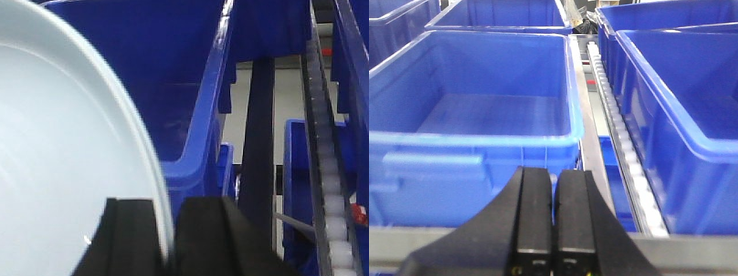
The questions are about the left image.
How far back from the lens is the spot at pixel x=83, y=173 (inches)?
~6 in.
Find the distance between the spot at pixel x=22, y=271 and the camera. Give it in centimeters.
~15 cm.
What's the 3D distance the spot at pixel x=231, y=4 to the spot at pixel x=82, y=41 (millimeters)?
~593 mm.
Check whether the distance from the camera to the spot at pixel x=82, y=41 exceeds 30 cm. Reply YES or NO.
NO.
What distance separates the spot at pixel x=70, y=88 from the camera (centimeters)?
~15 cm.
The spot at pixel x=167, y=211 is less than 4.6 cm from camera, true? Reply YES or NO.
NO.
